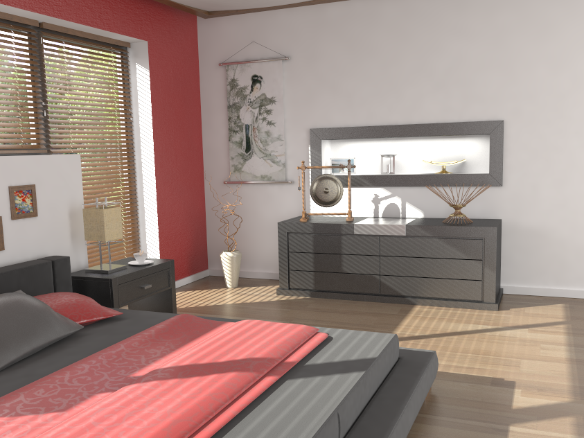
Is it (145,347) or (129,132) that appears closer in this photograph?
(145,347)

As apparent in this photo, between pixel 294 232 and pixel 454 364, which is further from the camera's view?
pixel 294 232

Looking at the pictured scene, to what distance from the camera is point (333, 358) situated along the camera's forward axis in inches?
101

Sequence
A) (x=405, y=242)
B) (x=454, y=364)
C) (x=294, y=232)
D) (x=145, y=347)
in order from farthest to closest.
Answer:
(x=294, y=232)
(x=405, y=242)
(x=454, y=364)
(x=145, y=347)

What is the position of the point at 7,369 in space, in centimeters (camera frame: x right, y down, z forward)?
(-119, 63, 253)

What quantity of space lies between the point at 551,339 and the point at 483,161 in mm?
1853

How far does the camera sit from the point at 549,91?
4673 mm

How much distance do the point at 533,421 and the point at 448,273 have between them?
1968mm

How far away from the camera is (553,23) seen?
462cm

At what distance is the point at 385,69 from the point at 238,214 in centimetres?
187

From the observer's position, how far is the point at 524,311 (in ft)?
14.4

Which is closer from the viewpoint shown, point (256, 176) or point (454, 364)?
point (454, 364)

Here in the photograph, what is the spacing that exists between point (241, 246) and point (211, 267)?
0.40 m

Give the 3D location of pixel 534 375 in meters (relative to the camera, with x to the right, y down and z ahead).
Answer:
(1.25, 0.81, 3.16)

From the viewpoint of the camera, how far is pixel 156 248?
5227 millimetres

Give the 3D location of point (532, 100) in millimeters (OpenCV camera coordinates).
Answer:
(1825, -896, 4726)

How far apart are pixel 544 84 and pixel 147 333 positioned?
11.5 ft

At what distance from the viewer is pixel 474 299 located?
14.8 feet

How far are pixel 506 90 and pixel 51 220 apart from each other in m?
3.46

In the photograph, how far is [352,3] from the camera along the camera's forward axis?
516cm

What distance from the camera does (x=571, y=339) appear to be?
3.75 meters

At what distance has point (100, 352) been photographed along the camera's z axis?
260cm

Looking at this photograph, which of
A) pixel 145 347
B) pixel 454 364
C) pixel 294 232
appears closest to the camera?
pixel 145 347
